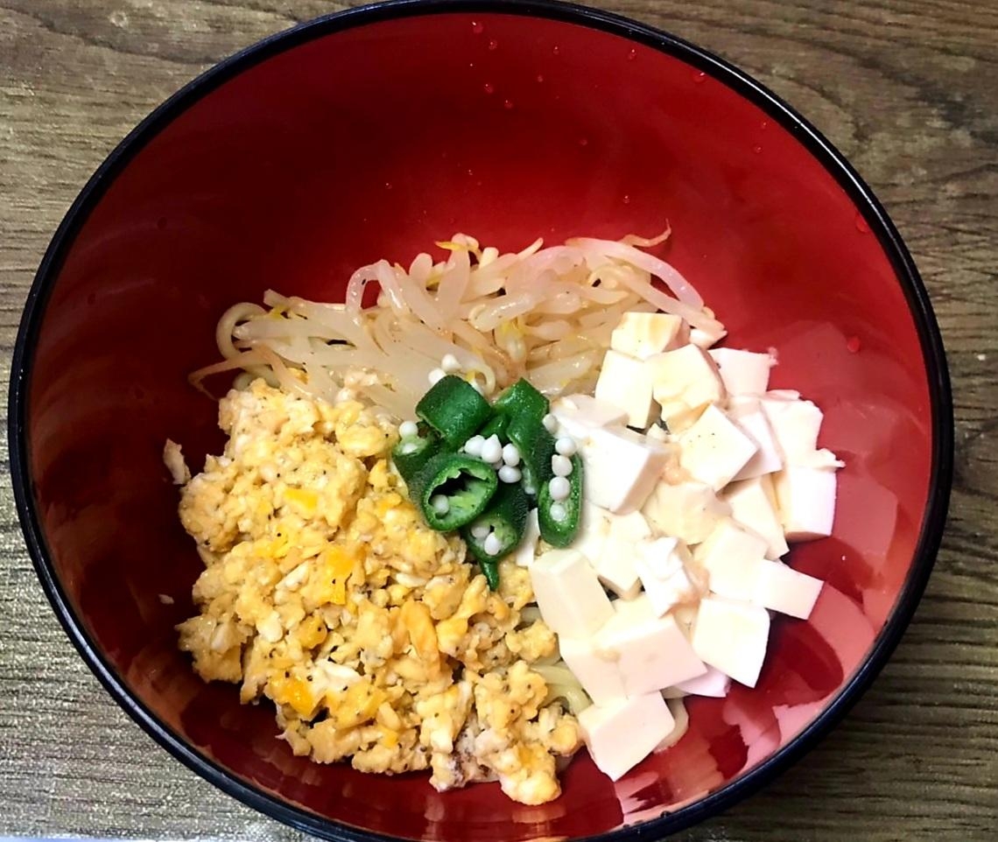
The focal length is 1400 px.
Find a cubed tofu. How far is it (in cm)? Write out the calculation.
Position in the image: (647, 648)
Endpoints: (610, 619), (685, 679)
Span in pixels = √((685 - 610)² + (679 - 619)²) = 96 px
Real span ≈ 1.5 cm
Depth = focal length · real span / span in pixels = 1400 · 1.5 / 96 = 21.9 cm
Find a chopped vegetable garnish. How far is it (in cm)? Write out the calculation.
Position in the image: (498, 529)
Endpoints: (482, 571), (518, 484)
Span in pixels = √((518 - 482)² + (571 - 484)²) = 94 px
Real span ≈ 1.6 cm
Depth = focal length · real span / span in pixels = 1400 · 1.6 / 94 = 23.8 cm
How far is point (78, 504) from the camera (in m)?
0.219
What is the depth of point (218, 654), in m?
0.225
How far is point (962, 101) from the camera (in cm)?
26.8
